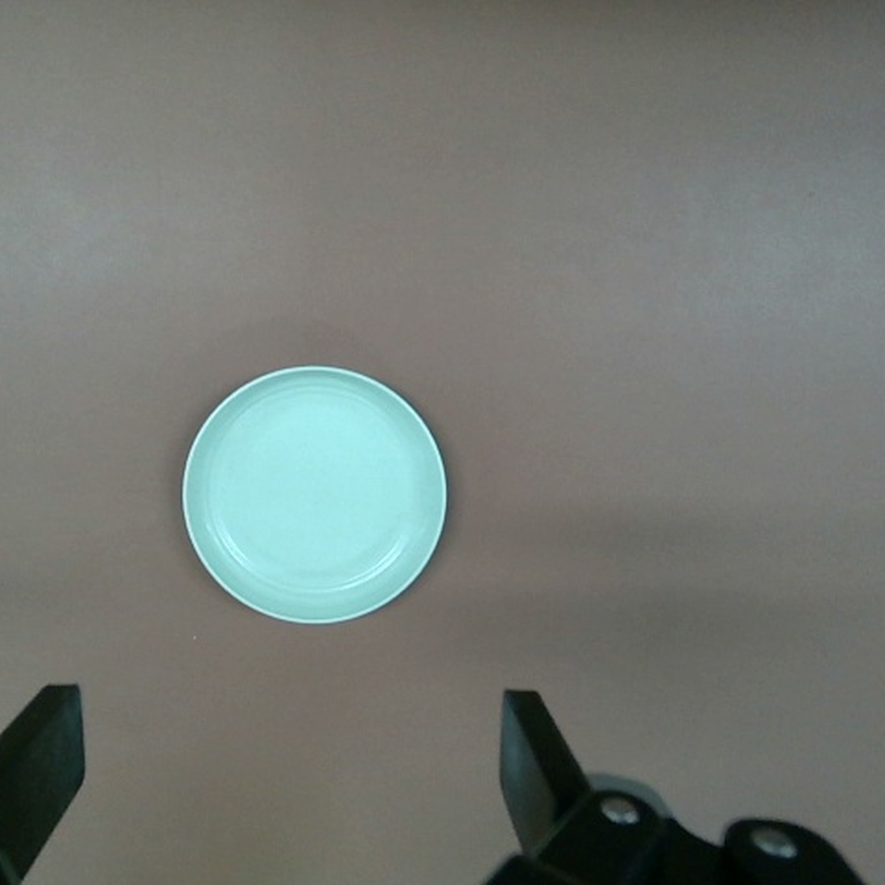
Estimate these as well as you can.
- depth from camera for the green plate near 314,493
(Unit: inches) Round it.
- 22 in
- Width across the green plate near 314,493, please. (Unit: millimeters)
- 199 mm
